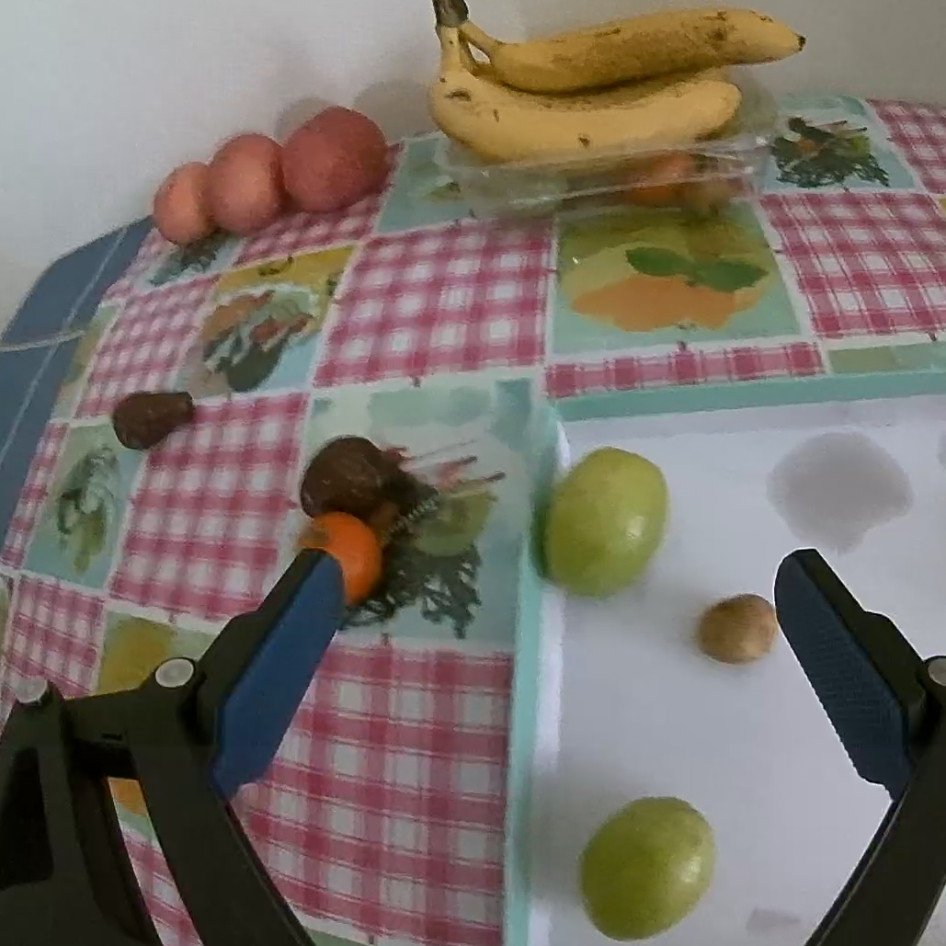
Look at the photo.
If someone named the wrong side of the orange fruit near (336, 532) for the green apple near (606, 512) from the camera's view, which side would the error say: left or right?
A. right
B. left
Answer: B. left
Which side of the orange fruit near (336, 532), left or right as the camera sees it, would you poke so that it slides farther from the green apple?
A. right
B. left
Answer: A. right
